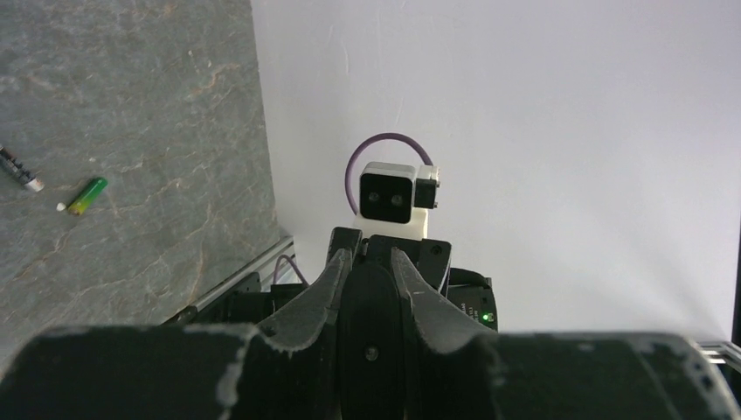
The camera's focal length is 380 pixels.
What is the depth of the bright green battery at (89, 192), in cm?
33.2
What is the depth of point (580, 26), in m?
0.703
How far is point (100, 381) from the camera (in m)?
0.031
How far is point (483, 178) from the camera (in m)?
0.785
